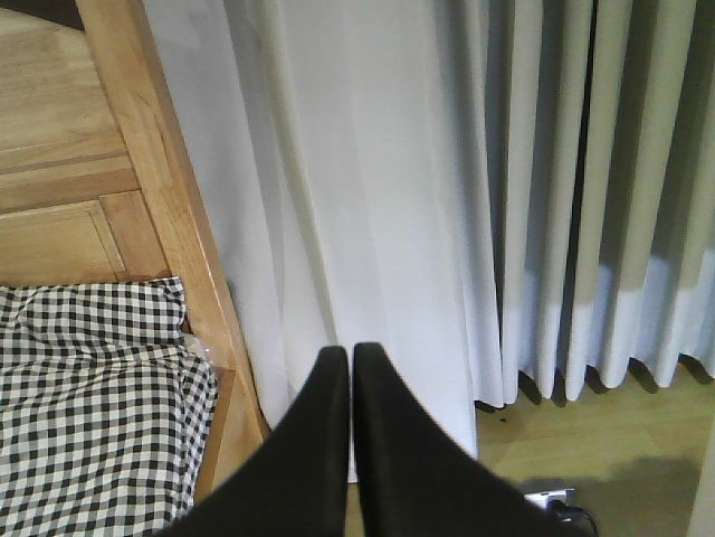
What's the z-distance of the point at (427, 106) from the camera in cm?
Approx. 84.8 centimetres
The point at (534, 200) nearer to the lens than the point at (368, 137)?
No
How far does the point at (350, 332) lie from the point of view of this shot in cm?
Approx. 95.2 centimetres
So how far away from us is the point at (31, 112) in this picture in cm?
Approx. 73.9 centimetres
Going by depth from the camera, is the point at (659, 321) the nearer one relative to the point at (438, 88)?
No
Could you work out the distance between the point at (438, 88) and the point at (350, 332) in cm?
Approx. 42.3 centimetres
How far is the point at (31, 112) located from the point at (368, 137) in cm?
Approx. 46.7 centimetres
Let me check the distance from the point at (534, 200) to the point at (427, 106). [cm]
Approx. 35.3 centimetres
